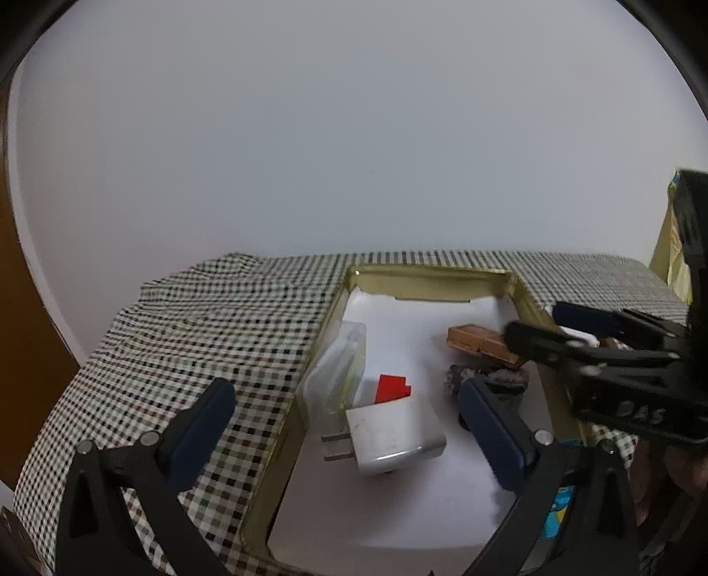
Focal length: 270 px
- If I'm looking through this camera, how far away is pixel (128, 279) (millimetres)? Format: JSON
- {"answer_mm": 544}
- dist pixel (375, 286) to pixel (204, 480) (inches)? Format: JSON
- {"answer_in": 10.3}
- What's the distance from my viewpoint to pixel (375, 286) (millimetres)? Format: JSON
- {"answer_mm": 311}
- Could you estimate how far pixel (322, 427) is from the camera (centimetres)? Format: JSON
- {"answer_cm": 15.2}
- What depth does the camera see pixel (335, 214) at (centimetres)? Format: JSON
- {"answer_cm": 43.8}
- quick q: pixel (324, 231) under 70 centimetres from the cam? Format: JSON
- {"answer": true}
